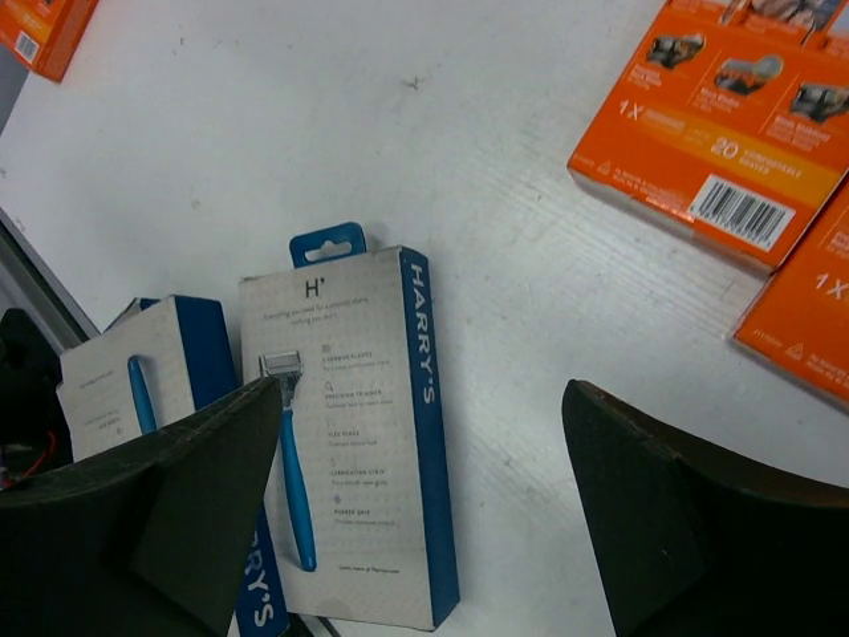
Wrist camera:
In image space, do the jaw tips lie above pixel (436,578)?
Yes.
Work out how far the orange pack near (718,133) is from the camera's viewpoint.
Approximately 0.217 m.
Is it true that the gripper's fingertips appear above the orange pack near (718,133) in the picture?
No.
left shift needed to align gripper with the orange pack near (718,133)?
No.
